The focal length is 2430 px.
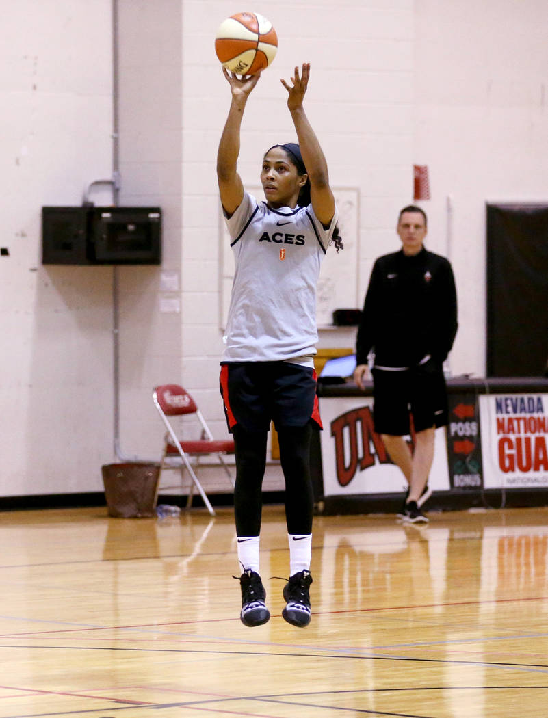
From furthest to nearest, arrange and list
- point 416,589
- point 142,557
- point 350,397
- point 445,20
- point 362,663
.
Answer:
1. point 445,20
2. point 350,397
3. point 142,557
4. point 416,589
5. point 362,663

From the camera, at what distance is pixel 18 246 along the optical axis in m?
19.0

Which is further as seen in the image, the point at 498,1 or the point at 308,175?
the point at 498,1

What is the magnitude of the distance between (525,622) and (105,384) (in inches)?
414

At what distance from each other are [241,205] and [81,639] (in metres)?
1.69

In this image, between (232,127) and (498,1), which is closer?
(232,127)

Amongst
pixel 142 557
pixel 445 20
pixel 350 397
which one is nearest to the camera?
pixel 142 557

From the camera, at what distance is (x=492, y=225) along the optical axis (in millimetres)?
21531

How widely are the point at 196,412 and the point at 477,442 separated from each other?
221cm

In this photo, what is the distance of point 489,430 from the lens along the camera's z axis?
58.9 ft

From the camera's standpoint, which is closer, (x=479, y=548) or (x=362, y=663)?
(x=362, y=663)

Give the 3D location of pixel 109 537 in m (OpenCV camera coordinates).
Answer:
(-1.04, 1.14, 15.43)

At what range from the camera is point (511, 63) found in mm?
21812

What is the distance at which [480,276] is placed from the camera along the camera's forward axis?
2167 cm

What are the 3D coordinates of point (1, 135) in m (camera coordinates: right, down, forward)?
(-2.12, -1.74, 18.89)

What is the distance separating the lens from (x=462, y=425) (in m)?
17.8

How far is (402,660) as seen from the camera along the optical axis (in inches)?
305

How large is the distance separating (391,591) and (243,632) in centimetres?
203

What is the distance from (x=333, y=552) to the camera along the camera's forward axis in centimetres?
1359

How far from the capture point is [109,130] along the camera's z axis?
63.7 ft

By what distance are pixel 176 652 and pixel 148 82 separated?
11545 millimetres

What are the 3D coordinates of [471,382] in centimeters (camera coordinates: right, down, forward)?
(145, 17, 1787)

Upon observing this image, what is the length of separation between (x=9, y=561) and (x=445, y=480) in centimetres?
530
